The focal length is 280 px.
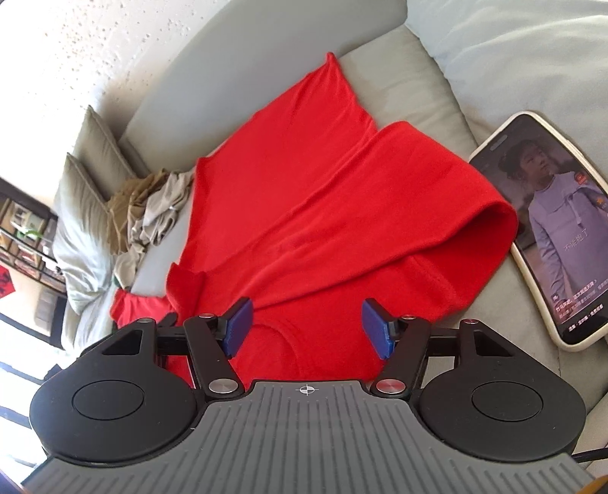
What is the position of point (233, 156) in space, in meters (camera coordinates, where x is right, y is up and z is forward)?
(-0.148, 0.161, 0.515)

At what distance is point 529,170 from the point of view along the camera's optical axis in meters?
0.147

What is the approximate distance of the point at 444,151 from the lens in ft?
0.620

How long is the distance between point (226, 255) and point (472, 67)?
36.2 cm

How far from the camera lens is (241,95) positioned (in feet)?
1.871

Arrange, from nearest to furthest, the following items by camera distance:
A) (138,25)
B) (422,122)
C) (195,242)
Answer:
(422,122)
(195,242)
(138,25)

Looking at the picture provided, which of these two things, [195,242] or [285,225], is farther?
[195,242]

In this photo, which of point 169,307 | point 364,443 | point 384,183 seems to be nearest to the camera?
point 364,443

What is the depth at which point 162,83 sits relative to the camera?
1.957 ft

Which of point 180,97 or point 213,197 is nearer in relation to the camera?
point 213,197

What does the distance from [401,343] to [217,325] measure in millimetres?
64

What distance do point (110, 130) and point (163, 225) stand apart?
0.581 meters

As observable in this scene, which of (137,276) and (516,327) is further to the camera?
(137,276)

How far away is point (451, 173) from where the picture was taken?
0.178m

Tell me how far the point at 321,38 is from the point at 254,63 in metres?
0.155

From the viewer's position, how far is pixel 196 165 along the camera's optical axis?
585 millimetres

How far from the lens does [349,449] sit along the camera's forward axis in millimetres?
40

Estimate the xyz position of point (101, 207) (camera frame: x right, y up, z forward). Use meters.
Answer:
(-0.693, 0.109, 0.749)

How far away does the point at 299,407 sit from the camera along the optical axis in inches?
2.05

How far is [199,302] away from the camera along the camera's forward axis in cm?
33.5

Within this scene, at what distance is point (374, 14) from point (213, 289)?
1.740 ft

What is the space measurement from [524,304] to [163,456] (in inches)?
7.18

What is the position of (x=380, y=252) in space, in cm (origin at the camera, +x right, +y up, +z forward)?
(4.9, -0.8, 19.8)
